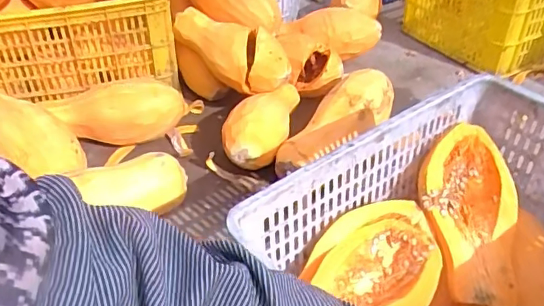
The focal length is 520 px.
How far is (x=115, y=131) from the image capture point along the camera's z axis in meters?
1.07

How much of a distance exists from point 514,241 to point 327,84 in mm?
562

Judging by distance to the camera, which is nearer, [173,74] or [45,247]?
[45,247]

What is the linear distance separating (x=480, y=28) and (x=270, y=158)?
78.5cm

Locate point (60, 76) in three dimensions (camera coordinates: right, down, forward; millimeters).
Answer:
(-478, -174, 1124)

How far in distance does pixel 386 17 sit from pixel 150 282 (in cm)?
155.1

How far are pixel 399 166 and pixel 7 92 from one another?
86.4cm

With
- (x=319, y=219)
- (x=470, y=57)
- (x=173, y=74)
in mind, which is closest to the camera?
(x=319, y=219)

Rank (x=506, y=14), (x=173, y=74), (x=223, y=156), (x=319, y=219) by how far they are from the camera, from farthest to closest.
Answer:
1. (x=506, y=14)
2. (x=173, y=74)
3. (x=223, y=156)
4. (x=319, y=219)

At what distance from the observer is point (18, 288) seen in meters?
0.17

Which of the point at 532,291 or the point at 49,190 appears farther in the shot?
the point at 532,291

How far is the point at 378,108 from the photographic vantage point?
109.4 centimetres

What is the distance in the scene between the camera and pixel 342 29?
1.33 meters

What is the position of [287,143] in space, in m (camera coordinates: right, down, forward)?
(0.029, -0.018, 1.015)

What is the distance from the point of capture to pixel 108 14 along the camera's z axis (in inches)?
41.17

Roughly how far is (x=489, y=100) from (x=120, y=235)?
0.81 meters

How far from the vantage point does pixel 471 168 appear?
872 millimetres

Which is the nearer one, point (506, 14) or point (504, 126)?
point (504, 126)

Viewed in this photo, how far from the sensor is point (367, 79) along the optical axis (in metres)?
1.10

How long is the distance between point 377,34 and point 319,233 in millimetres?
745

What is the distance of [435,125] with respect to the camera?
0.85 meters

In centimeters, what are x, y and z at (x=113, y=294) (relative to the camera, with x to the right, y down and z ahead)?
(-6.1, 5.5, 19.9)

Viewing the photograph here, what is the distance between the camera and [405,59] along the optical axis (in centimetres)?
145.3
